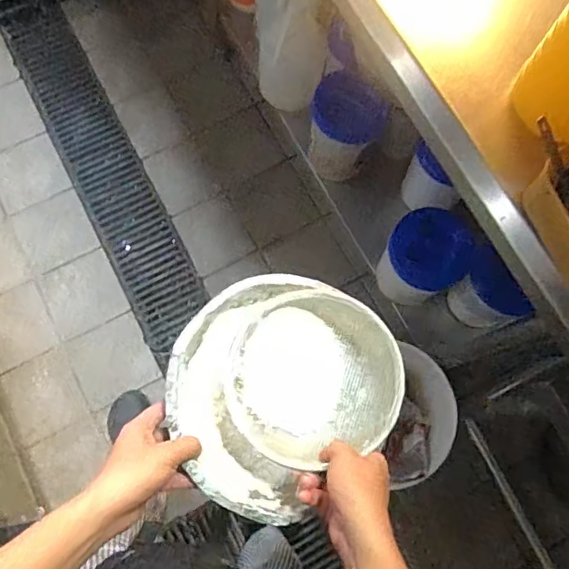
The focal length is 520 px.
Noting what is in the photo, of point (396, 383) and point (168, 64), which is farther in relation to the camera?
point (168, 64)

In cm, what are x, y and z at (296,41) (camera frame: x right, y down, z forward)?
(2.9, -57.3, 123.4)

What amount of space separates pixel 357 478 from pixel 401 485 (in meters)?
0.639

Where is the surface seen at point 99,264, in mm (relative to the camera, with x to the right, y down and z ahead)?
(-533, -58, 1508)

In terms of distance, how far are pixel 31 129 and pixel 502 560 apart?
1784 mm

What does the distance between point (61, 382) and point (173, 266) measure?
43.6 centimetres

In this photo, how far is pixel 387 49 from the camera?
0.639 m

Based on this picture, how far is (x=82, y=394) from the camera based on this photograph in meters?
1.394

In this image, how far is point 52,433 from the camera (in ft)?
4.527

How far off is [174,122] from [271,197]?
39.6cm

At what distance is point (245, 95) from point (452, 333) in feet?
2.984

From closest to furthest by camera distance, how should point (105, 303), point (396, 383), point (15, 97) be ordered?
point (396, 383) → point (105, 303) → point (15, 97)

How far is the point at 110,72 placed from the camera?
5.454ft

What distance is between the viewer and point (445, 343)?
1241mm

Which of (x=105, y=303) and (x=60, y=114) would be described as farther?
(x=60, y=114)

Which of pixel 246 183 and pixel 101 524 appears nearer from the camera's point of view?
pixel 101 524

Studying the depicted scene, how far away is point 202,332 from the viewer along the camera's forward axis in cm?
63.2

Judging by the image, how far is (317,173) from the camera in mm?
1306

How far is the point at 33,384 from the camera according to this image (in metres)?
1.416

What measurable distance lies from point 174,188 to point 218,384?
1054mm

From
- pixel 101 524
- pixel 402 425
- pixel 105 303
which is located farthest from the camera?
pixel 105 303

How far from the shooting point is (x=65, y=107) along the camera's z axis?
164.8 centimetres

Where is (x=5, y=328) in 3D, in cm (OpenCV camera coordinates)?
(-77.6, 12.4, 145.9)
